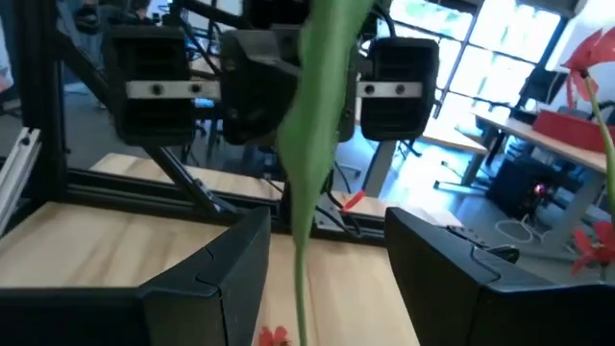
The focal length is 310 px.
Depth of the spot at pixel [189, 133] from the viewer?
174 mm.
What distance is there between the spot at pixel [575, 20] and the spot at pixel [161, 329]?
5693 mm.
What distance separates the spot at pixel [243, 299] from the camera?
72 mm.
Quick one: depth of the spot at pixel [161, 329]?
37 mm.
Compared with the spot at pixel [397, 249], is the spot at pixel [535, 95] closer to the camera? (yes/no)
No.
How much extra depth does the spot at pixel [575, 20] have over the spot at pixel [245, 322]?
3967 mm.
